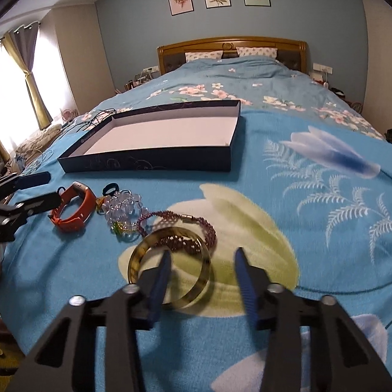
the surface at (300,228) vs the surface at (171,316) farther ... the surface at (300,228)
the surface at (49,277) camera distance ... 13.0cm
the surface at (197,60) z distance from camera ... 164.7cm
the surface at (257,142) distance to camera ... 24.0cm
